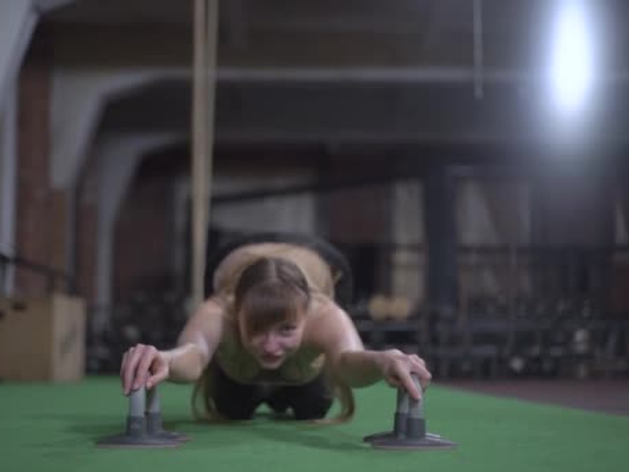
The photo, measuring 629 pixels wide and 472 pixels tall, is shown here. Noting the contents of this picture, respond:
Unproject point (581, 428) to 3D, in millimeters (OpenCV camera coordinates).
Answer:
(727, 525, 2596)

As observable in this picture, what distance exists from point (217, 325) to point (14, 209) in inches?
259

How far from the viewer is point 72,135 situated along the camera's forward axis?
29.1ft

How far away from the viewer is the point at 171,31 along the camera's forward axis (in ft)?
29.2

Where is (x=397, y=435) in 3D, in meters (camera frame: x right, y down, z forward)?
(0.17, 0.41, 1.96)

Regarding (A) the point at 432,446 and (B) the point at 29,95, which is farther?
(B) the point at 29,95

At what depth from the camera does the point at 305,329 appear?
7.57ft

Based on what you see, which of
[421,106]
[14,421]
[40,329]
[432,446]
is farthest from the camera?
[421,106]

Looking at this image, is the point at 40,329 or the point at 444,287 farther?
the point at 444,287

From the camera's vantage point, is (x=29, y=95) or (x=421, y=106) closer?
(x=29, y=95)

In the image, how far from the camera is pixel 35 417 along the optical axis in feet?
9.30

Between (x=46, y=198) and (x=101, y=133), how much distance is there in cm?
263

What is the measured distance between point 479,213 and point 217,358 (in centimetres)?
1143

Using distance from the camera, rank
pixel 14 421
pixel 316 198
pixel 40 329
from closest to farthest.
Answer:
pixel 14 421 → pixel 40 329 → pixel 316 198

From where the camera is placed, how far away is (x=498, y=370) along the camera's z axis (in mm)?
9107

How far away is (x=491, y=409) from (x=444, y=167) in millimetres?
6071

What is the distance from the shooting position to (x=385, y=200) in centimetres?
1350

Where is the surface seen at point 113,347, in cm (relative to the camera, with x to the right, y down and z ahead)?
(-206, 114, 956)

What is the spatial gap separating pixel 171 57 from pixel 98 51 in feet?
2.33

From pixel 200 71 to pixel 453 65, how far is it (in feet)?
18.2

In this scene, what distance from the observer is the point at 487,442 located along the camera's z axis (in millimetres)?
2150

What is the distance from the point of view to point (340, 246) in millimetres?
11751

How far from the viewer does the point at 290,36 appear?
9.17m
